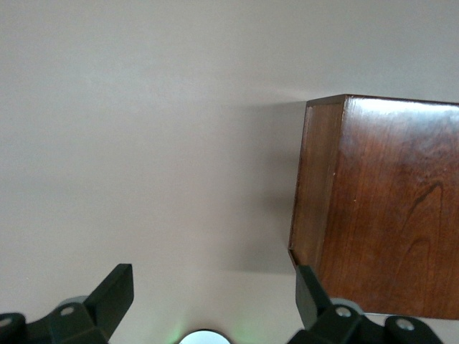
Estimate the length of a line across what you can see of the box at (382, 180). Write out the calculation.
True size ~ 33.8 cm
Edge pixels: (371, 311), (389, 98)
Size in the image = sqrt((389 - 371)**2 + (311 - 98)**2) = 214 px
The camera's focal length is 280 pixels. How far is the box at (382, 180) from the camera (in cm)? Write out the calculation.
Distance = focal length * true size / size in the image = 280 * 33.8 / 214 = 44.2 cm
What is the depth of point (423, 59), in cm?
57.1
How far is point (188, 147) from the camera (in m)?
0.611
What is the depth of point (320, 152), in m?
0.478
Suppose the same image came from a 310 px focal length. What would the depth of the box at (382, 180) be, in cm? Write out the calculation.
Distance = focal length * true size / size in the image = 310 * 33.8 / 214 = 49.0 cm
